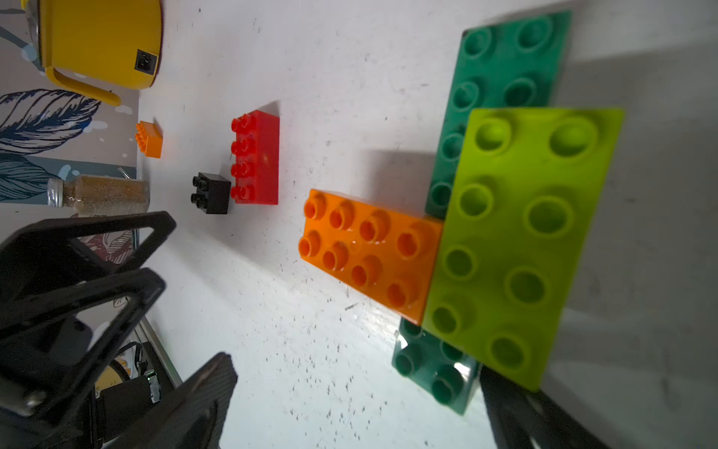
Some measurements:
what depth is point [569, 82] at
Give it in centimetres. 8.6 cm
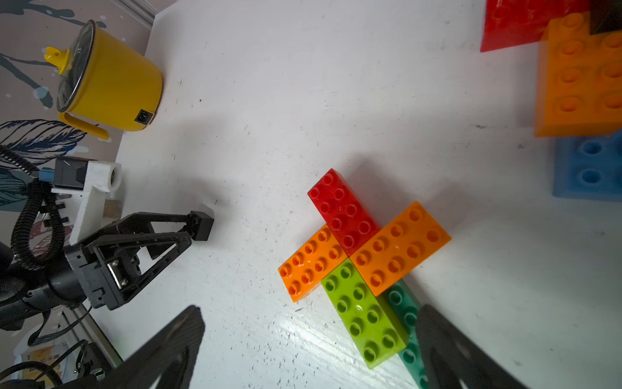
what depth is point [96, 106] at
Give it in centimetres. 40.7 cm
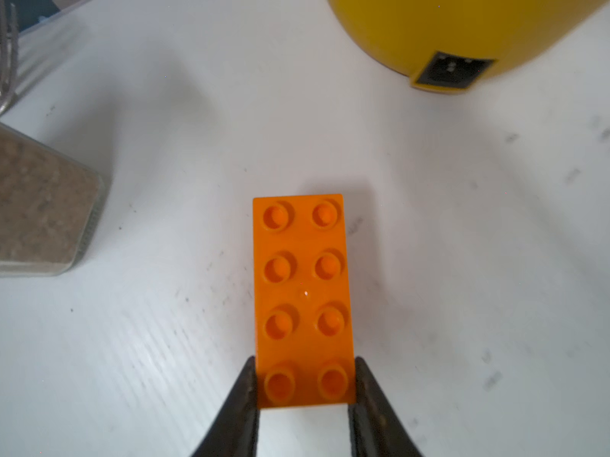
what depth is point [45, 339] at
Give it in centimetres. 12.0 cm
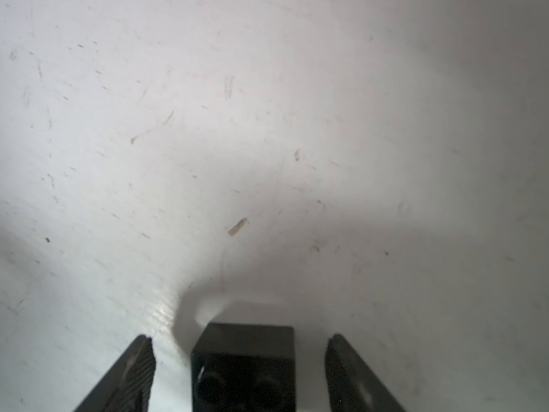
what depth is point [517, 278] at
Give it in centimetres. 10.0 cm
